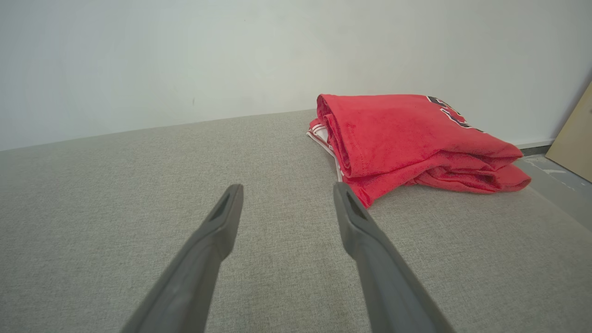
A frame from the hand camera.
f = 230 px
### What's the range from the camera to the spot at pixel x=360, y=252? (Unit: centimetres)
8.0 centimetres

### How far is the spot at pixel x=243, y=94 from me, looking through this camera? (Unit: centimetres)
58.7 centimetres

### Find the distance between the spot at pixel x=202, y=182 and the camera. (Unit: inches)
10.2 inches

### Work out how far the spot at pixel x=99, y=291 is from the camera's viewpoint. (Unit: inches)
6.5 inches

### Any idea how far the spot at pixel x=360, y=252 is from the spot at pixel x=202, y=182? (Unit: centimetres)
22.4 centimetres

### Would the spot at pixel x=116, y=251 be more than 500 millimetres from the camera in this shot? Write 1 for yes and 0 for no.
0

